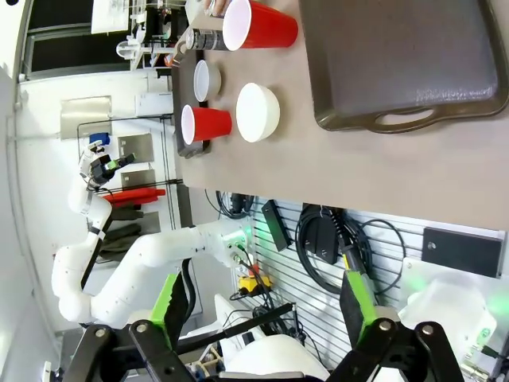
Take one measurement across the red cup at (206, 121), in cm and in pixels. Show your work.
Physical size ≈ 7.7 cm
Opposite edges: (206, 108), (206, 139)
Size in the image = 139 − 108 = 31 px
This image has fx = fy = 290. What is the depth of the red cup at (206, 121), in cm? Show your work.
Distance = focal length × physical size ÷ size in the image = 290 × 7.7 ÷ 31 = 72.0 cm
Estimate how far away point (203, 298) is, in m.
4.559
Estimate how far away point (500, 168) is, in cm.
22.3
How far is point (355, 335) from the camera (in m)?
0.106
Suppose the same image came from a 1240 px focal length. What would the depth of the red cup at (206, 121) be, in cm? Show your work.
Distance = focal length × physical size ÷ size in the image = 1240 × 7.7 ÷ 31 = 308.0 cm
